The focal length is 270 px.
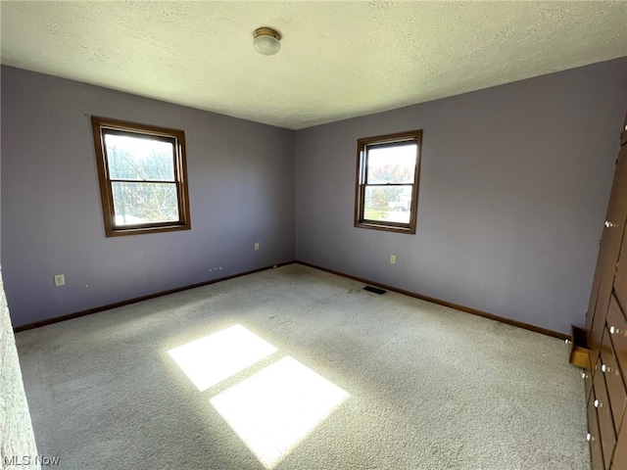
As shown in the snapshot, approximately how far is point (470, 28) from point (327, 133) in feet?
8.02

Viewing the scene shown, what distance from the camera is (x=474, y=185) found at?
2725mm

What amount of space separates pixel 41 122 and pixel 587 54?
4371mm

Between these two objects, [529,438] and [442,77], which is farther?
[442,77]

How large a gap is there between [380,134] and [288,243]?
229 centimetres

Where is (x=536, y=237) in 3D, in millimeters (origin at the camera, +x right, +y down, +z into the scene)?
(1995, 22, 2426)

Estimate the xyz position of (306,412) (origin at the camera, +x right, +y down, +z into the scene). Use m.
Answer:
(-0.04, 1.04, 1.59)

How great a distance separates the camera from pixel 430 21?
160cm

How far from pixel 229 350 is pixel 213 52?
7.42 ft

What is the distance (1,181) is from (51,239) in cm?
58

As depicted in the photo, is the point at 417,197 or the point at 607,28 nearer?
the point at 607,28

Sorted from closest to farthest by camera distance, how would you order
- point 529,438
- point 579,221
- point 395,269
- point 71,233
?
point 529,438 < point 579,221 < point 71,233 < point 395,269

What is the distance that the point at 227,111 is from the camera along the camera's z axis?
340 centimetres

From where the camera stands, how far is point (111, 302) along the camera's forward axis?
293 cm

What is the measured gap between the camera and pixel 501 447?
138cm

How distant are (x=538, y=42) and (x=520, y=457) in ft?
8.06

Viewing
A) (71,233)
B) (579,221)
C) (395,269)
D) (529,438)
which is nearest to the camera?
(529,438)

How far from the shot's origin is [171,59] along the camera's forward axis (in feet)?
6.75

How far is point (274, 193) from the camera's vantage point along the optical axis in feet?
14.2

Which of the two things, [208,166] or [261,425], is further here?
[208,166]

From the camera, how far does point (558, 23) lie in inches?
62.8

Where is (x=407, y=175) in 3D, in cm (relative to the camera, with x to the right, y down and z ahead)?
(114, -72, 330)

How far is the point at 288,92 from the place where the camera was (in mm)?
2750
